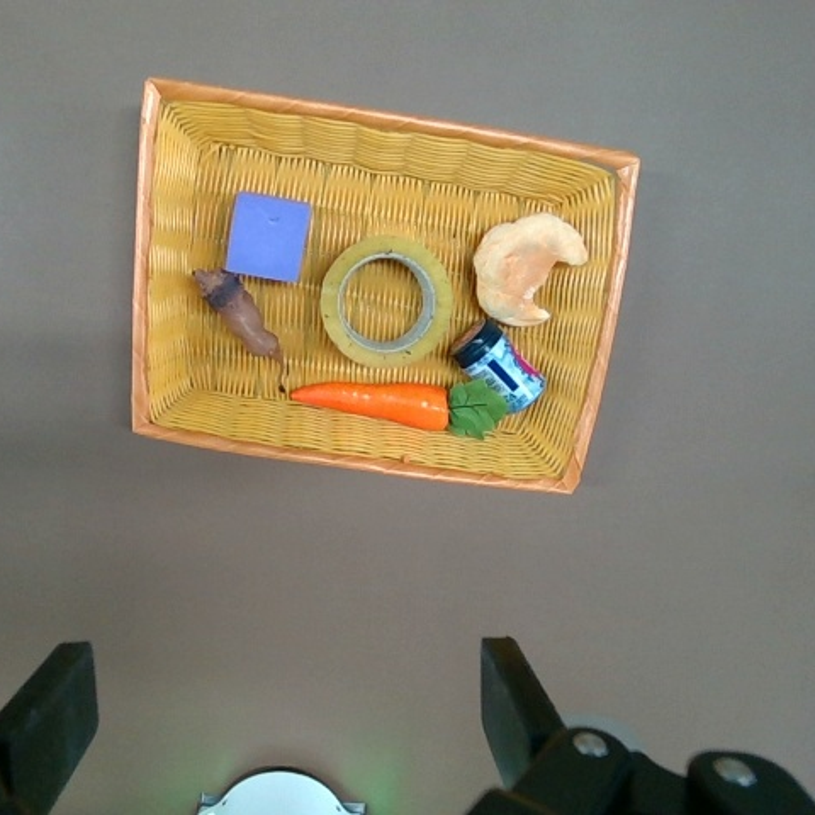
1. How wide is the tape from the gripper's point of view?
The tape: about 11.0 centimetres.
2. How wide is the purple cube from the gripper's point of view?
The purple cube: about 5.8 centimetres.
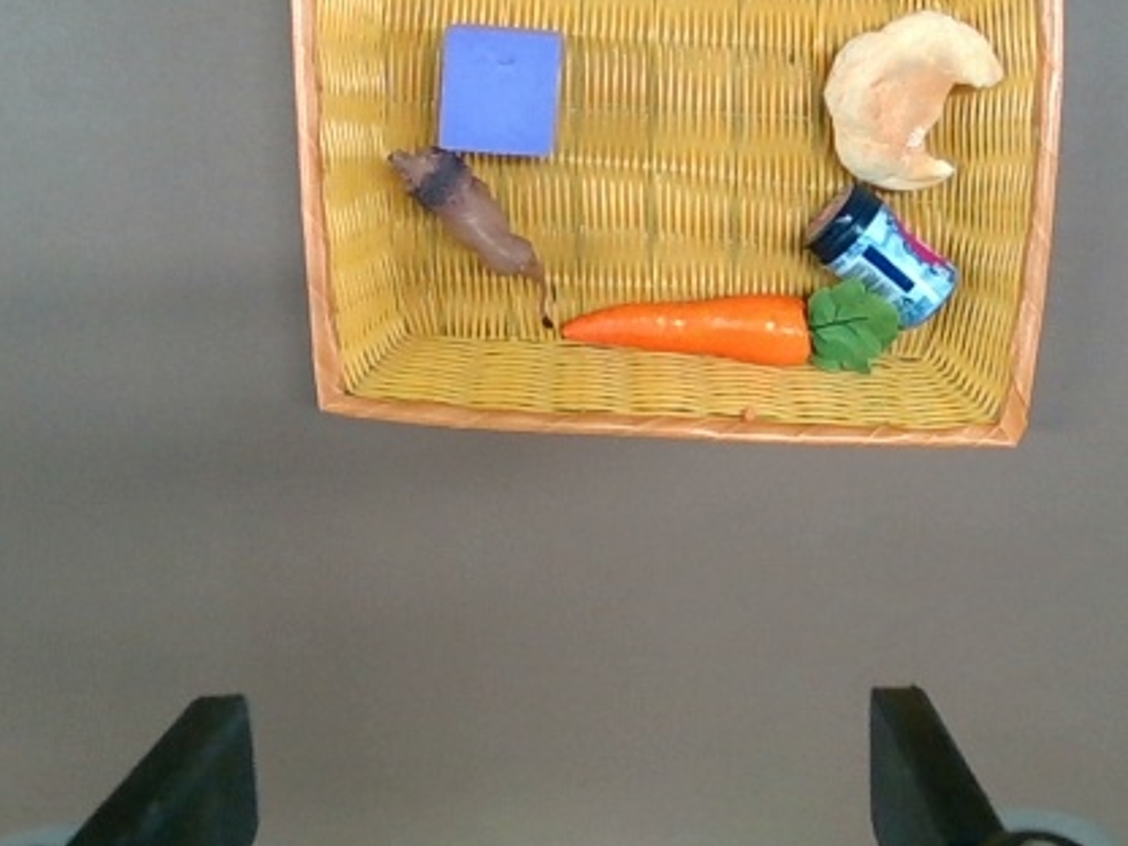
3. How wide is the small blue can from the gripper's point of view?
The small blue can: about 3.9 centimetres.
